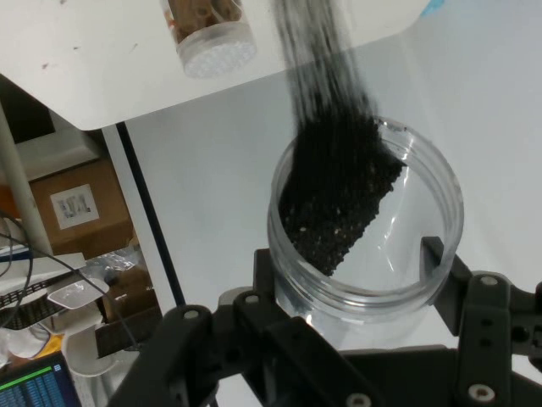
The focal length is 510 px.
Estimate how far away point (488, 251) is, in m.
1.183
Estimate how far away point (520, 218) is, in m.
1.124
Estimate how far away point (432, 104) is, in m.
1.183
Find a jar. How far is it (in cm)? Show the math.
Location: (212, 33)
Endpoints: (175, 43), (246, 19)
Size in the image = √((246 - 175)² + (43 - 19)²) = 75 px
True size ≈ 5.9 cm
Depth = focal length · true size / size in the image = 510 · 5.9 / 75 = 40.1 cm
